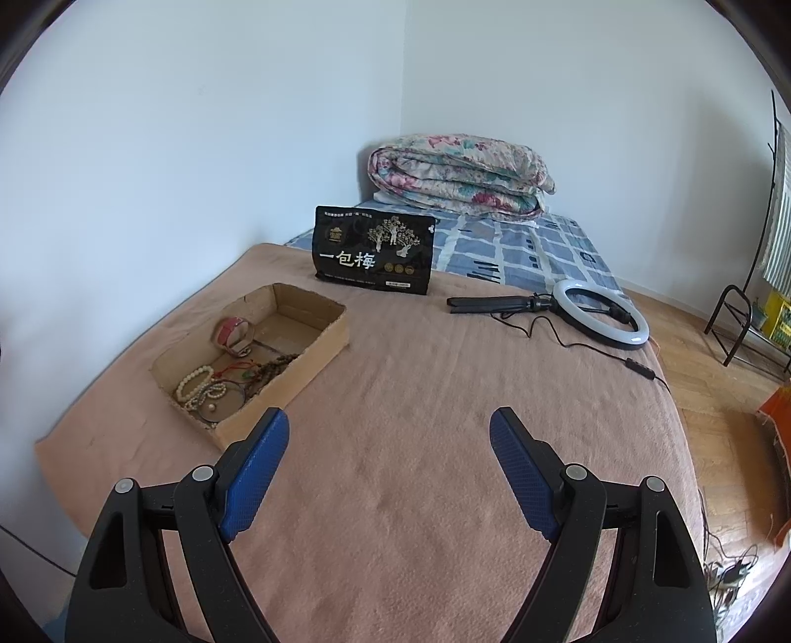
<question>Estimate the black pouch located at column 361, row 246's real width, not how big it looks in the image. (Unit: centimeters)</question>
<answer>Something like 14.9 centimeters.</answer>
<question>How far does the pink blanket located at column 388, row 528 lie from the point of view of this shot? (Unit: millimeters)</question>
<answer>It's roughly 242 millimeters from the lens.</answer>
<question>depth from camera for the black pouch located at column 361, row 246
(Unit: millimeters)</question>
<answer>Approximately 559 millimeters.</answer>
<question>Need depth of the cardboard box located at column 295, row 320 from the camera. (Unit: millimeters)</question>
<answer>It's 491 millimeters away.</answer>
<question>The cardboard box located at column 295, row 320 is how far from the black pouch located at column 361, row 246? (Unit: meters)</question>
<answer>Around 0.188 meters, point to point.</answer>
